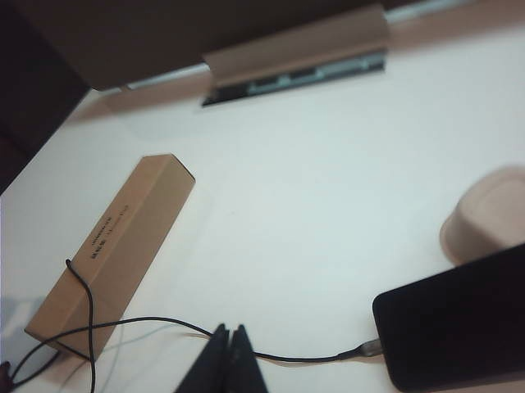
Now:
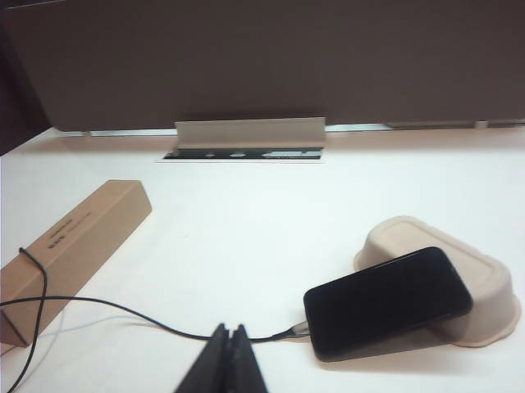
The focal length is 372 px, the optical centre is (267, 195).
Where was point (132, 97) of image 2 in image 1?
[153, 38]
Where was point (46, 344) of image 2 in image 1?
[110, 359]
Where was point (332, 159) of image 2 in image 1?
[399, 64]
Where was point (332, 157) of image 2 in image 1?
[399, 61]
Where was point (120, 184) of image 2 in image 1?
[152, 162]
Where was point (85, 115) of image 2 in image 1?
[116, 68]
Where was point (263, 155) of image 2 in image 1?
[312, 77]
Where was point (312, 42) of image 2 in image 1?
out of view
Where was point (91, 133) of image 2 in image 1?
[129, 87]
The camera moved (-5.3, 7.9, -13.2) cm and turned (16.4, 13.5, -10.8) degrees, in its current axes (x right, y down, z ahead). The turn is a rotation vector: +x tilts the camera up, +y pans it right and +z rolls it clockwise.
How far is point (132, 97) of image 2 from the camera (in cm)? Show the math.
Same point in image 1: (153, 38)
Lens distortion: small
With the camera's turn undone = (153, 38) rotated by (-16.4, -13.5, 10.8) degrees = (86, 117)
Shift in x = 86 - 132 = -46 px
Pixels from centre = 86 - 267 = -181 px
Depth = (focal length × move right - pixels from centre × move ahead) / shift = (372 × (-5.3) - (-181) × (-13.2)) / (-46) = (-1971.6 - 2389.2) / (-46) = -4360.8 / (-46) = 94.8 cm
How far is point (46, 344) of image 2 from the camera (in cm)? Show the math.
Same point in image 1: (110, 359)
Lens distortion: small
With the camera's turn undone = (110, 359) rotated by (-16.4, -13.5, 10.8) degrees = (-110, 497)
Shift in x = -110 - 46 = -156 px
Pixels from centre = -110 - 267 = -377 px
Depth = (focal length × move right - pixels from centre × move ahead) / shift = (372 × (-5.3) - (-377) × (-13.2)) / (-156) = (-1971.6 - 4976.4) / (-156) = -6948 / (-156) = 44.5 cm
